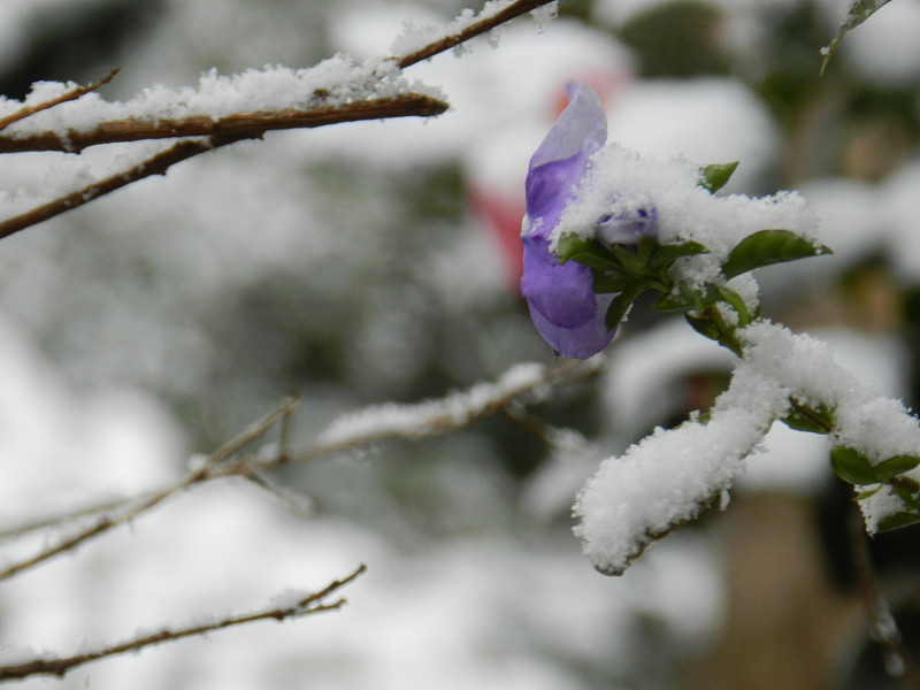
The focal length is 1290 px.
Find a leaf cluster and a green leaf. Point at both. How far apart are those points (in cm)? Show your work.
Leaf cluster: pixel (661, 259), depth ≈ 18.4 cm
Green leaf: pixel (768, 251), depth ≈ 18.1 cm
Difference across the image ≈ 1.5 cm
Depth difference = 18.4 - 18.1 = 0.3 cm
Total distance = sqrt(difference across the image^2 + depth difference^2) = sqrt(1.5^2 + 0.3^2) = 1.5 cm
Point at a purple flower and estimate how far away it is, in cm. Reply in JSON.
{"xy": [544, 212], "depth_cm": 19.4}
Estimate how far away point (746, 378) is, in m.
0.185
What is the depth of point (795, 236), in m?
0.180
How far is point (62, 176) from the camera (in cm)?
19.6
